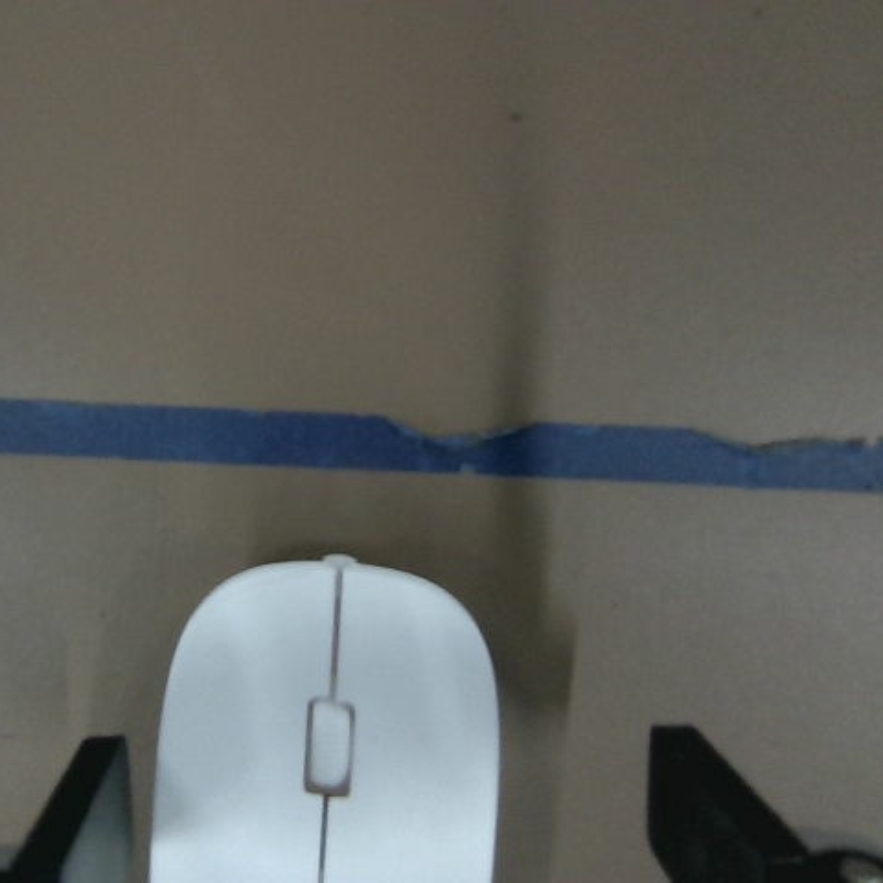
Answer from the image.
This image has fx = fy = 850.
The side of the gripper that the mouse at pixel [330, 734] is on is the left.
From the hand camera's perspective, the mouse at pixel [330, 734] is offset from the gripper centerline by 1.3 cm up.
